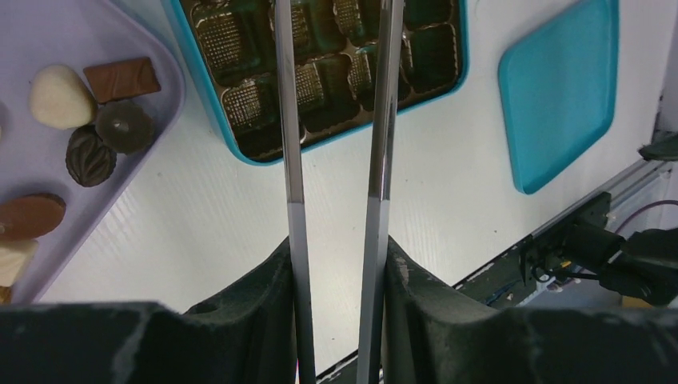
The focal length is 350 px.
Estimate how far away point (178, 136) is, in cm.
23.1
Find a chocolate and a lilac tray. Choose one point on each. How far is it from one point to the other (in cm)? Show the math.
Chocolate: pixel (121, 80), depth ≈ 19.1 cm
Lilac tray: pixel (78, 34), depth ≈ 18.7 cm
Gap in the image plane ≈ 3.2 cm
Depth gap = 19.1 - 18.7 = 0.4 cm
Total distance = √(gap in the image plane² + depth gap²) = √(3.2² + 0.4²) = 3.2 cm
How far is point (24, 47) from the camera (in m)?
0.18
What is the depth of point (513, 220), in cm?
45.2
